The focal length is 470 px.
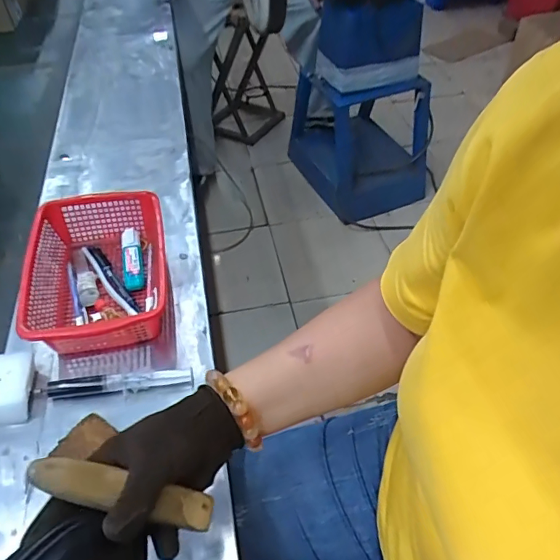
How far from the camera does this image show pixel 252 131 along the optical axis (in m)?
2.39

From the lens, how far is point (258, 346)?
4.860ft

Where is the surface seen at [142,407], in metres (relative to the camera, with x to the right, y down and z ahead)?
(-0.142, 0.132, 0.489)

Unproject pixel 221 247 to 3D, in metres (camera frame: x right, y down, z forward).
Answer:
(-0.217, -0.121, 1.770)

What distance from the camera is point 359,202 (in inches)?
72.64

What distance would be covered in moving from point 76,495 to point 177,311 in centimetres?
28.8

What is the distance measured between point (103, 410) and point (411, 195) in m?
1.60

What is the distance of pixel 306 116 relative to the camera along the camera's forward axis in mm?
1969

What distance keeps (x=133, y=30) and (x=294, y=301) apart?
90.8cm

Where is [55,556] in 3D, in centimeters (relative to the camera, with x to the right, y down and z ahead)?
(-12.4, 15.2, 26.1)

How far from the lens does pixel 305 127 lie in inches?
78.18

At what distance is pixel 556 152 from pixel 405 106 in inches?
85.23

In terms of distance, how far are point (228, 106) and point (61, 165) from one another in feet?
5.64

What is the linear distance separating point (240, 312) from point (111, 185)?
84.2 cm

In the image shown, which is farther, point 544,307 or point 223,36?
point 223,36

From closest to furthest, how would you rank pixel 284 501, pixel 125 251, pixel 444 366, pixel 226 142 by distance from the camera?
1. pixel 444 366
2. pixel 284 501
3. pixel 125 251
4. pixel 226 142

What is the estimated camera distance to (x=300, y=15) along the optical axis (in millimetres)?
1586

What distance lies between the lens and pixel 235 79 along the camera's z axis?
2234 mm

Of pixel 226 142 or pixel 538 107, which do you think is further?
pixel 226 142

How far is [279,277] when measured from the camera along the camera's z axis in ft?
5.45

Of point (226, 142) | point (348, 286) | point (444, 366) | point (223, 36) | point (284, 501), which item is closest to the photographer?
point (444, 366)

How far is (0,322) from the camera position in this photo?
606mm

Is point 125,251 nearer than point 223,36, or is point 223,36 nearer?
point 125,251
